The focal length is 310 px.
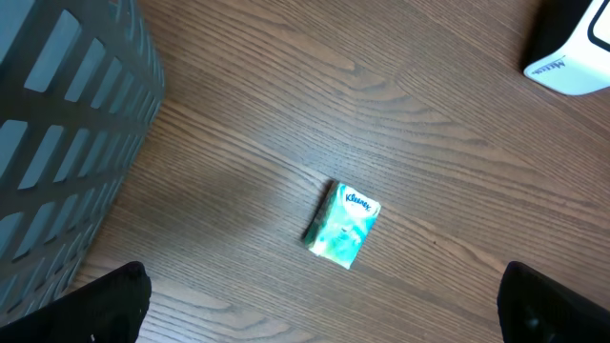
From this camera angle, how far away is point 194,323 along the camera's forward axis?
312 mm

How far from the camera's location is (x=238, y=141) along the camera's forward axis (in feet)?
1.024

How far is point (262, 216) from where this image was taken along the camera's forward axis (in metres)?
0.320

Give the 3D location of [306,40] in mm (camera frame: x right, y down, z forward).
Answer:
(0, -137, 321)

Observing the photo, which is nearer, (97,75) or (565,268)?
(97,75)

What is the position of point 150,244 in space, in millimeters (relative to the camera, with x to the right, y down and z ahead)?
(-153, 70, 301)

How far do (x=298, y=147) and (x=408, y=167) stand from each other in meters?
0.127

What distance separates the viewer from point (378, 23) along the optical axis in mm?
335

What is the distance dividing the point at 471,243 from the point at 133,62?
1.257 feet

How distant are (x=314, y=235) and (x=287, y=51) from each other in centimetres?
18.9

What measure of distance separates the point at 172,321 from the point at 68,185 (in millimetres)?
207

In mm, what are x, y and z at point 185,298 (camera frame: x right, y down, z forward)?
(-122, 126, 309)

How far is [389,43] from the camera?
0.339 metres

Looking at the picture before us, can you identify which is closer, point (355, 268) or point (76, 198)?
point (76, 198)

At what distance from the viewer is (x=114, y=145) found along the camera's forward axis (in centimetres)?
20.7

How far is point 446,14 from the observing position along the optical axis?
0.350 m

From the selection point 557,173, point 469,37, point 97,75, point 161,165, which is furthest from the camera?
point 557,173

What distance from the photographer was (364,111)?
0.336 m

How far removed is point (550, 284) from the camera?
0.241 feet

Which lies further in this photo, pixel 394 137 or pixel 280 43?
pixel 394 137

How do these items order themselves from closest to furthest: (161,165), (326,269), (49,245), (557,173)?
(49,245)
(161,165)
(326,269)
(557,173)

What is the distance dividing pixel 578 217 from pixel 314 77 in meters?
0.387

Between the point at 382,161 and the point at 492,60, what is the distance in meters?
0.184
